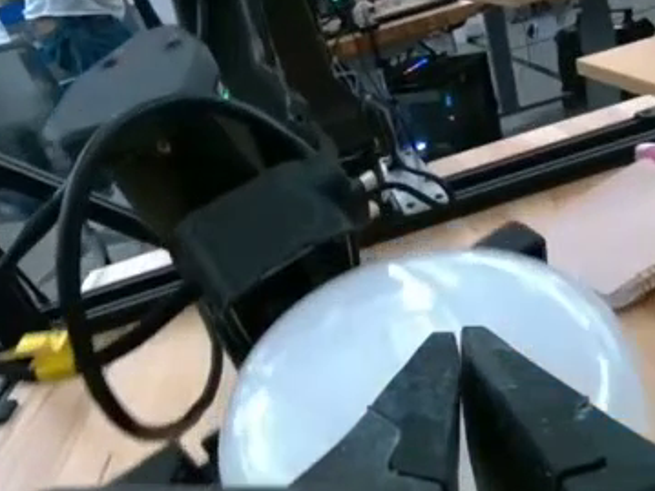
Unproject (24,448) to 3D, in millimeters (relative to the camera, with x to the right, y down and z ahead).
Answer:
(-228, 154, 478)

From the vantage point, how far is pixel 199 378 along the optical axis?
485mm

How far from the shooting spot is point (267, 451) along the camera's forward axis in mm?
126

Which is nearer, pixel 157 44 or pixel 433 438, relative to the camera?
pixel 433 438

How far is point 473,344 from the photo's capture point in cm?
9.5

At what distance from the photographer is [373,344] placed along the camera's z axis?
135 mm

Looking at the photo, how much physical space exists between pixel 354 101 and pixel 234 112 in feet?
1.137

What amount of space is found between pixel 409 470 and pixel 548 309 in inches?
3.41

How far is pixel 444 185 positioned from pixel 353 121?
11.6 centimetres

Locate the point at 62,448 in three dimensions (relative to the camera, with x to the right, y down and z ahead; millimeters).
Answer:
(-194, 150, 462)

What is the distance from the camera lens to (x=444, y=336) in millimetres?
100

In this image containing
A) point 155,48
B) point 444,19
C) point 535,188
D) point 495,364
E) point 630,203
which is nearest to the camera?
point 495,364

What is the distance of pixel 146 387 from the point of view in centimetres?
49.7

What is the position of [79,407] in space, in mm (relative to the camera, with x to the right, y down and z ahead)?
(-198, 132, 506)

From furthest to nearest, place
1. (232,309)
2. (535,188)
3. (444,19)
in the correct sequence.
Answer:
(444,19) > (535,188) > (232,309)

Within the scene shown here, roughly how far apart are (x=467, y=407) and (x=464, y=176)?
546 mm

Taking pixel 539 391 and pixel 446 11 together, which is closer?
pixel 539 391

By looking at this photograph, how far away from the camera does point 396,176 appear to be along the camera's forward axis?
0.620m

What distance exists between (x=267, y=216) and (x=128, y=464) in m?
0.305

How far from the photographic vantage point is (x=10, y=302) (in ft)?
1.991

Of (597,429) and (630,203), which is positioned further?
(630,203)

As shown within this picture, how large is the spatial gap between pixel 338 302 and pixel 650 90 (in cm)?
80.8

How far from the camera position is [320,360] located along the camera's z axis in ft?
0.449
